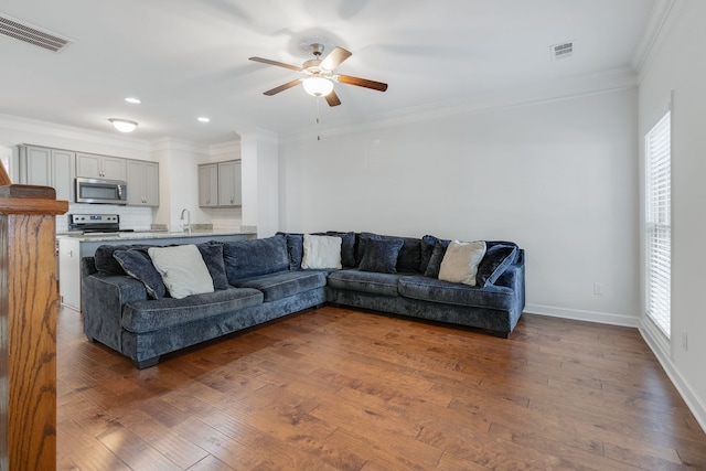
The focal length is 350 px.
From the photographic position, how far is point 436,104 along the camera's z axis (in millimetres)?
4547

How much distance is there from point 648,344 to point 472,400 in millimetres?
2063

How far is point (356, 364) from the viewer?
107 inches

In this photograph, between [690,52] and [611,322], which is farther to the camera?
[611,322]

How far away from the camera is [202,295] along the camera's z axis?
3.08 metres

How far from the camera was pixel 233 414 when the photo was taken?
2.04m

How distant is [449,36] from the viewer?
9.54 ft

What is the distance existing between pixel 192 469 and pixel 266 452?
0.33 metres

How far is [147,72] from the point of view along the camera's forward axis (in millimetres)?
3570

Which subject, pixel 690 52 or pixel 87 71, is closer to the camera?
pixel 690 52

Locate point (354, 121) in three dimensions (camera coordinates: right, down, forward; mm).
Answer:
(25, -1734, 5297)

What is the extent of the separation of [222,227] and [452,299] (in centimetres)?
515

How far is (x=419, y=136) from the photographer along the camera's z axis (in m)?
4.79

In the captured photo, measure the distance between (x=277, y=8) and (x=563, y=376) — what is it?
3.38 m

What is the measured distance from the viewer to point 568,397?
222 cm

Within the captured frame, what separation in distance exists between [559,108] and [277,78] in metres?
3.16

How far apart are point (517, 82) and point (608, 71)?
84 centimetres

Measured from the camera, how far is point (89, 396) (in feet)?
7.34

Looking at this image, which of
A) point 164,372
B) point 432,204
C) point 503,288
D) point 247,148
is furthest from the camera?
point 247,148

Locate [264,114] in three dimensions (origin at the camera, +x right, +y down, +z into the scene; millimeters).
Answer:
(-1286, -1757, 5023)

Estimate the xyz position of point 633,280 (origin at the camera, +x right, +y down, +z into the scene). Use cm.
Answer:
(290, 47, 359)

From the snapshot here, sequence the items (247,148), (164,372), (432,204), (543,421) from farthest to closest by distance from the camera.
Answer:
(247,148), (432,204), (164,372), (543,421)

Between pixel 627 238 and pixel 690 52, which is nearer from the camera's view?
pixel 690 52
